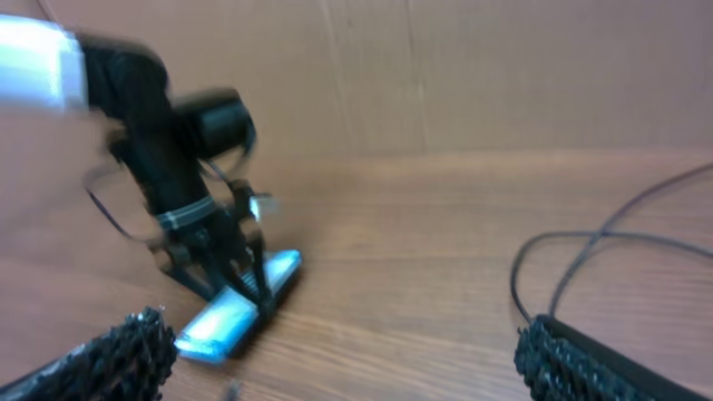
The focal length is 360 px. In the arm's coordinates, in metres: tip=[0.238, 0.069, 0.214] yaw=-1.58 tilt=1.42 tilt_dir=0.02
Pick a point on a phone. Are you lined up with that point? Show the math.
Phone: at (233, 306)
Going straight down, the gripper lands: below the image
Offset right in the image ≈ -0.172 m
Offset up in the image ≈ 0.194 m
Image right, in the arm's axes = (cos(yaw), sin(yaw)) = (cos(-1.58), sin(-1.58)) = (-0.009, -1.000)
Image up, in the arm's axes = (-sin(yaw), cos(yaw)) = (1.000, -0.009)
Move = offset right * image right + offset up * image up = -0.172 * (-0.009, -1.000) + 0.194 * (1.000, -0.009) = (0.196, 0.170) m
Target = tip + move = (0.238, 0.069) + (0.196, 0.170) = (0.434, 0.239) m
Length of the move = sqrt(0.196^2 + 0.170^2) = 0.259 m
Lined up (within 0.02 m)? 0.259 >= 0.02, so no
